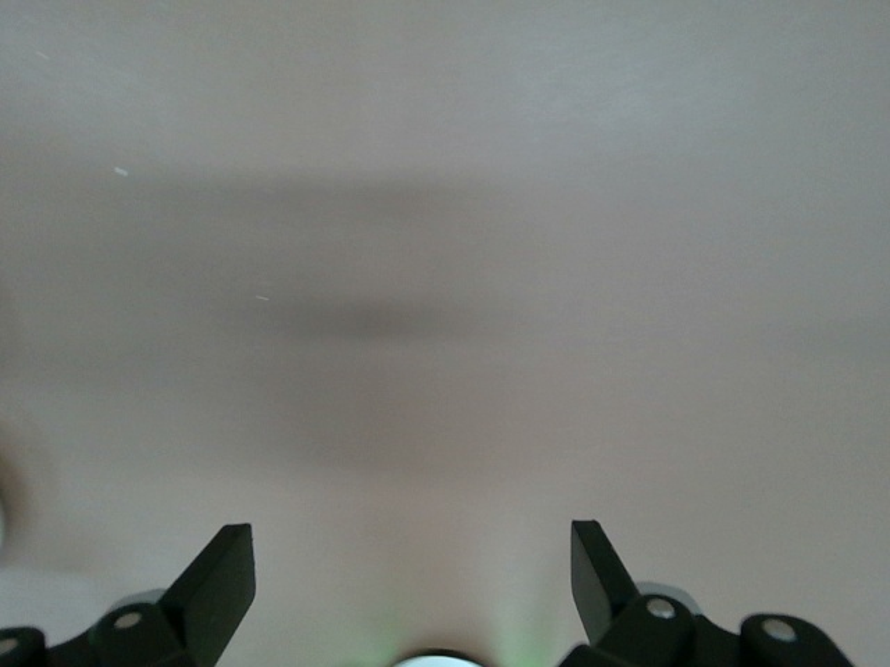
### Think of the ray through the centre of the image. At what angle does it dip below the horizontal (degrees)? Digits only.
69

